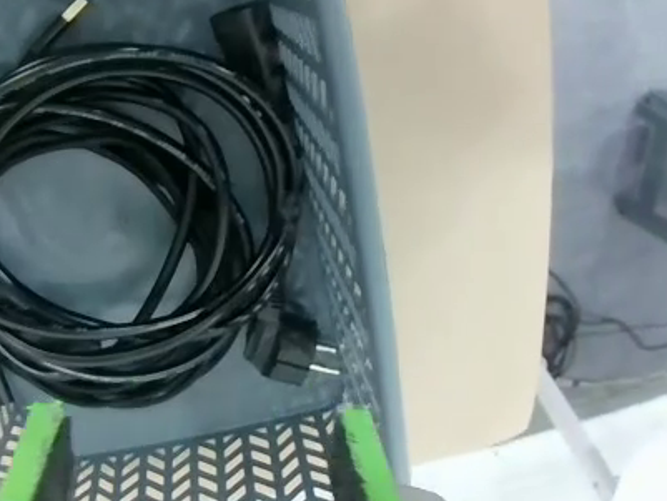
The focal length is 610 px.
Q1. Check whether the black plug at (283, 348) measures more than 1.6 centimeters from side to side.
(A) No
(B) Yes
A1. B

